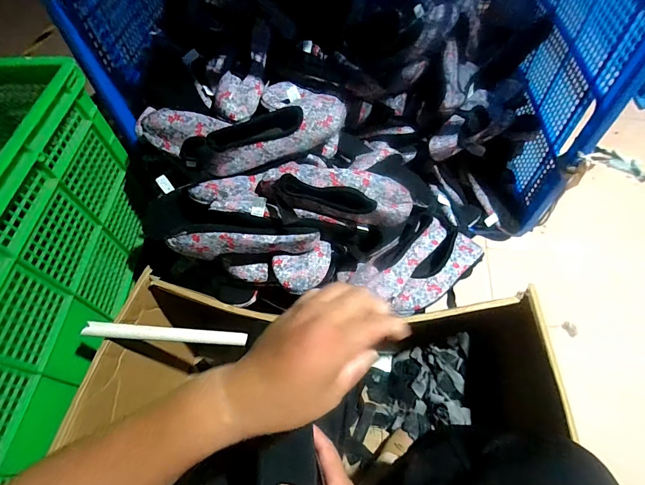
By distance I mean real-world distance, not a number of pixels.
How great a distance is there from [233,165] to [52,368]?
462mm

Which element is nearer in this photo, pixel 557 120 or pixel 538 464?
pixel 538 464

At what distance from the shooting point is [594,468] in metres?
0.39

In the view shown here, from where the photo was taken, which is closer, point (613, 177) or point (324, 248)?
point (324, 248)

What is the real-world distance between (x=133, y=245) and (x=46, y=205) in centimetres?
26.0

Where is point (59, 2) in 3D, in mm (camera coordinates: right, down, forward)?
(-444, -405, 603)

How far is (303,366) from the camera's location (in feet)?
0.80

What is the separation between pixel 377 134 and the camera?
823 millimetres

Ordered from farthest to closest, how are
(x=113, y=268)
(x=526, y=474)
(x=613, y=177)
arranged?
(x=613, y=177)
(x=113, y=268)
(x=526, y=474)

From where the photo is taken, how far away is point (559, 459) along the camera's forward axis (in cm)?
41.0

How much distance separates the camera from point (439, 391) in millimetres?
758

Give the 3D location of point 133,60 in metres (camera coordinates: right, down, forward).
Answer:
(-0.438, -0.421, 0.831)

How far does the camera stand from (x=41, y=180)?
23.62 inches

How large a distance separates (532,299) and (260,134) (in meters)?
0.55

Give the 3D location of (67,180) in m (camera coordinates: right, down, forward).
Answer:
(-0.471, -0.115, 0.660)

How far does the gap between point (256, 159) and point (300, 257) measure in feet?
0.61

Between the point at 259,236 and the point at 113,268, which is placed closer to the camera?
the point at 259,236

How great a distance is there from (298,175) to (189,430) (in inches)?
17.04

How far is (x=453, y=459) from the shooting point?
48.5cm

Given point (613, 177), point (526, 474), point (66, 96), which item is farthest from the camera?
point (613, 177)

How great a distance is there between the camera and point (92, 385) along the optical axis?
1.941 feet

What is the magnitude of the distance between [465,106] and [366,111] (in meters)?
0.24

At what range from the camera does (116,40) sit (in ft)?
2.52
